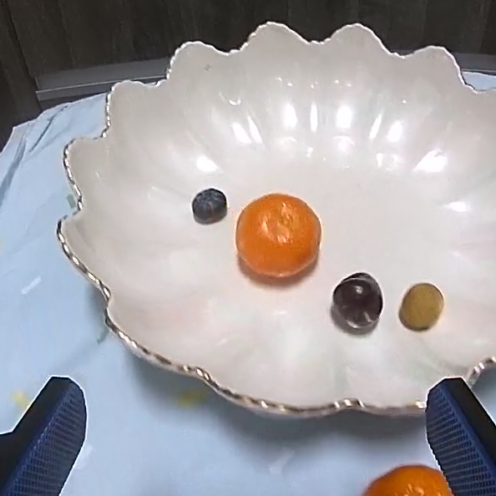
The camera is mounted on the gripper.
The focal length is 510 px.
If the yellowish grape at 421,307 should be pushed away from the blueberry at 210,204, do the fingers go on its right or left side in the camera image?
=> left
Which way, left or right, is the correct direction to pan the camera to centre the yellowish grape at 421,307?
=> right
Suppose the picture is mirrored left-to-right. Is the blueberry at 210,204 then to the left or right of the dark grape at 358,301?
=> right
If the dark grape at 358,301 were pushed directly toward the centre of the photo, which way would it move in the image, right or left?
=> left
